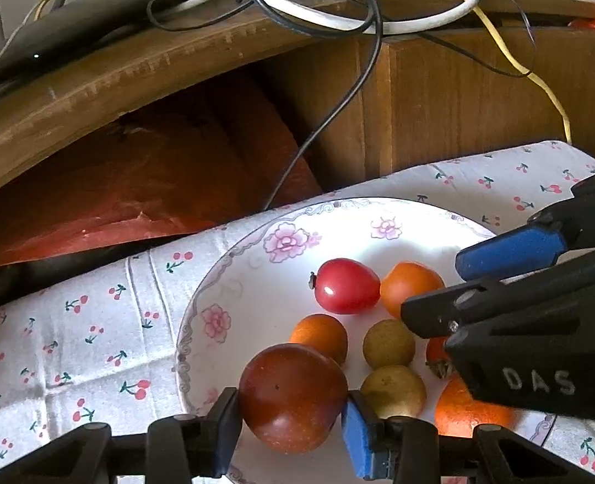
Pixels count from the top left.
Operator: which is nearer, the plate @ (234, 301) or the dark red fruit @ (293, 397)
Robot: the dark red fruit
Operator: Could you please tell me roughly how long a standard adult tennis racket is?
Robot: About 69 cm (27 inches).
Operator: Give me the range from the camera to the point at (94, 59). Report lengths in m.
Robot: roughly 0.205 m
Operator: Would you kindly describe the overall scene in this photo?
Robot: A white plate with pink flowers holds several small round fruits or vegetables in red, orange and brownish colours, and it rests on a pale cloth with a cherry print. Black gripper jaws with blue parts reach in from the bottom and the right, with a dark reddish-brown round item between the lower pair. Behind the plate there are wooden surfaces and some loose cables.
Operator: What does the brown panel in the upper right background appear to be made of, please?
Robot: It looks like wood.
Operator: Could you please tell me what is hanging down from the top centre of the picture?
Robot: It is a thin black cable.
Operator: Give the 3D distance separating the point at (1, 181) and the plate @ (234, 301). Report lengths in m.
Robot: roughly 0.138 m
